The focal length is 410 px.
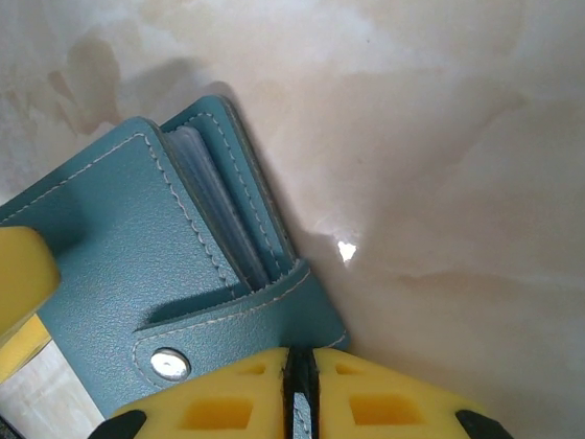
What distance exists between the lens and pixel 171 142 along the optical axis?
0.091 metres

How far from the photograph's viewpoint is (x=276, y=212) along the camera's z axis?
0.300 ft

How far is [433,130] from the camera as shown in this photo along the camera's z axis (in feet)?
0.220

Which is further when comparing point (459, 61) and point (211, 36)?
point (211, 36)

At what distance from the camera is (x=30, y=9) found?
0.125 meters

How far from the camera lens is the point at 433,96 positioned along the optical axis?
6.5 centimetres

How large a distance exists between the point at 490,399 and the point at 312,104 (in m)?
0.066

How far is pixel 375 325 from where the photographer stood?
8.9 cm

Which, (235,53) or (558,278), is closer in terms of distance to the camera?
(558,278)

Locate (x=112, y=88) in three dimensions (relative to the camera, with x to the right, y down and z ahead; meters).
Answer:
(-0.050, -0.037, 0.114)

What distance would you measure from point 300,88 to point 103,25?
0.064m

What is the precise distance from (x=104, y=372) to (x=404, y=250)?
90 mm

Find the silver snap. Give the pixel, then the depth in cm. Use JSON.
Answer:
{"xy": [167, 363], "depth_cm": 10.1}

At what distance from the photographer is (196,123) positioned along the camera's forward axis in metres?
0.091

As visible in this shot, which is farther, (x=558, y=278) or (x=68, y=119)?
(x=68, y=119)

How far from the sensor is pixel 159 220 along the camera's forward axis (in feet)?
0.293

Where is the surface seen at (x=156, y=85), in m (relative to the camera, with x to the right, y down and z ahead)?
(-0.034, -0.034, 0.103)

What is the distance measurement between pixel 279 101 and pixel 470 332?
5.8cm
